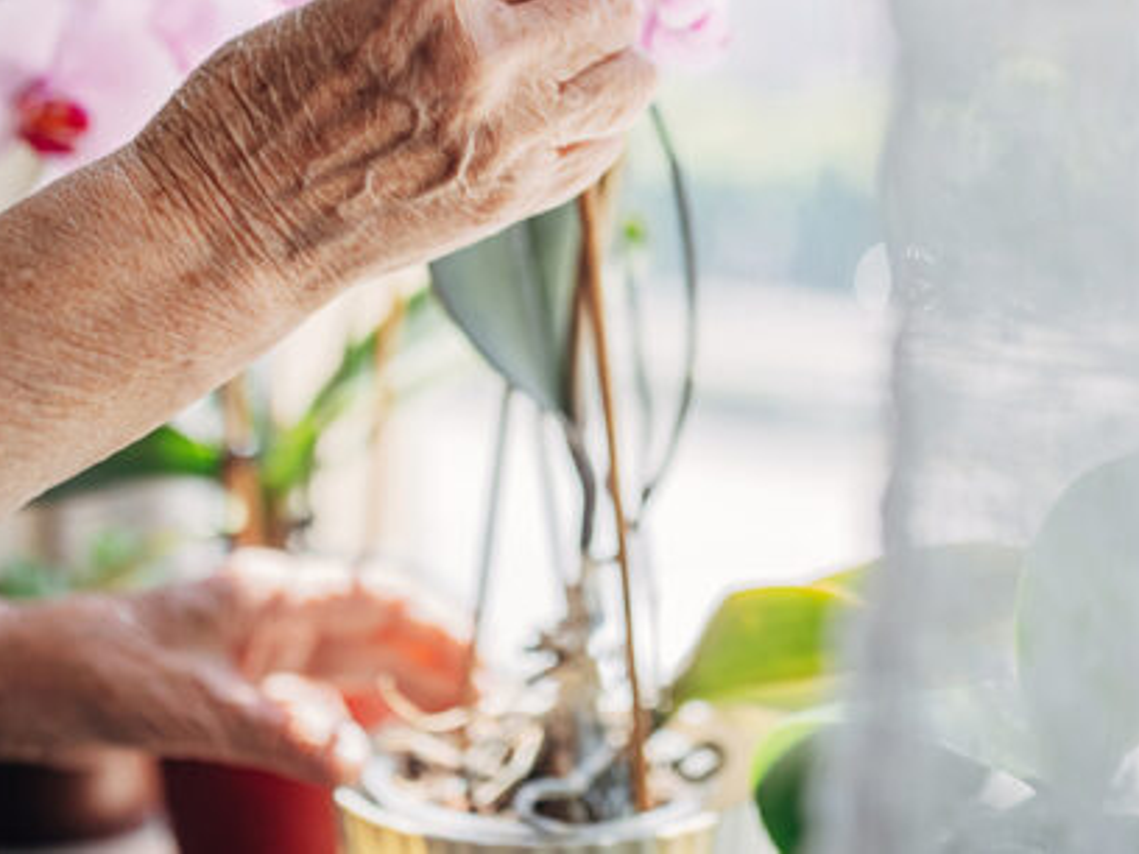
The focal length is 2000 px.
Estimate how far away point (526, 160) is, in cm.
58.7
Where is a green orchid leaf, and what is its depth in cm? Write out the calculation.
Pixel: (819, 612)
Edge pixels: (674, 679), (1017, 593)
Size in the image = sqrt((1017 - 674)**2 + (679 - 593)**2) = 354 px
Actual size ~ 11.7 cm
Distance = focal length * actual size / size in the image = 2000 * 11.7 / 354 = 66.1 cm
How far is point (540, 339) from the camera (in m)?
0.661
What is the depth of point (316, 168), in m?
0.577
